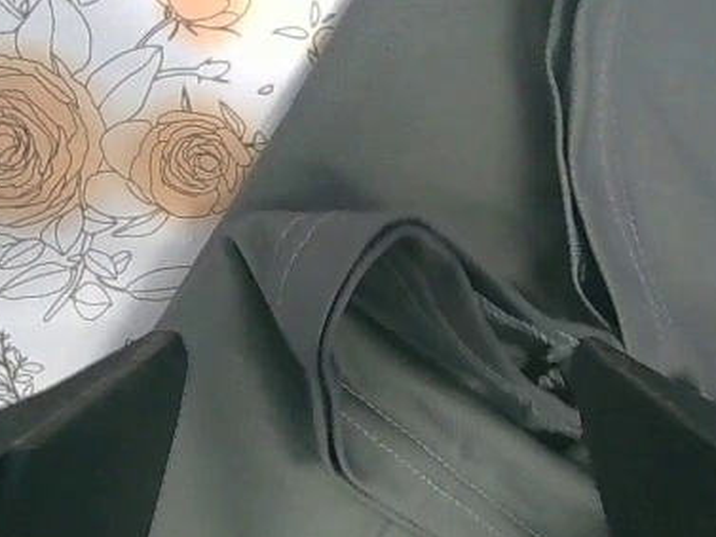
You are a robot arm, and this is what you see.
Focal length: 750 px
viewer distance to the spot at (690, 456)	0.093 m
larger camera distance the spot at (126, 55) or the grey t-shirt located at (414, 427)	The grey t-shirt located at (414, 427)
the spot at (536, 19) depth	0.193 m
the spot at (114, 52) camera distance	0.166 m
